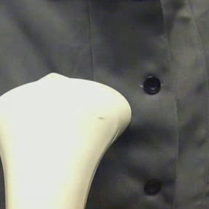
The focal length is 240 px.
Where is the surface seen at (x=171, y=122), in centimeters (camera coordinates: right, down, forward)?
(5.8, 1.7, 20.0)

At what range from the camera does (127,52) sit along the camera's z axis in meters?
0.206

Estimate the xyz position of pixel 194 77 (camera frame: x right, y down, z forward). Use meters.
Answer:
(0.084, -0.028, 0.205)

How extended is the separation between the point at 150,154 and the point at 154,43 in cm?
11.0

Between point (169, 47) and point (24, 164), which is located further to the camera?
point (169, 47)

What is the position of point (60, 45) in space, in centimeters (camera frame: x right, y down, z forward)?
(-3.8, -6.1, 20.6)

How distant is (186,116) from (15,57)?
0.547ft

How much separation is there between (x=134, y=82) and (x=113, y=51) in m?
0.035

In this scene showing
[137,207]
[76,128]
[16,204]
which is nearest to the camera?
[16,204]

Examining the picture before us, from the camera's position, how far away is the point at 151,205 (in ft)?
0.655

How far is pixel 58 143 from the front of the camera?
122 mm

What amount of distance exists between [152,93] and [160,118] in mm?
25

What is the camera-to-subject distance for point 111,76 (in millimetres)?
205

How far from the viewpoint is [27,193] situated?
0.106 metres

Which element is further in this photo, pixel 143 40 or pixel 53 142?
pixel 143 40

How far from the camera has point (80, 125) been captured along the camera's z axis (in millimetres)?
132

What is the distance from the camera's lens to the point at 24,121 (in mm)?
128

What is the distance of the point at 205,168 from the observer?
203 millimetres

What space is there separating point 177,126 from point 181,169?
0.148 ft

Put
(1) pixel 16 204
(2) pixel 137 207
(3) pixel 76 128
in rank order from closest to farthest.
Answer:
(1) pixel 16 204 → (3) pixel 76 128 → (2) pixel 137 207

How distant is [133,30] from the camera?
0.205 m

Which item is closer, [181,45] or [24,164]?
[24,164]

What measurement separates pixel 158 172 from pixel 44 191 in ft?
0.405
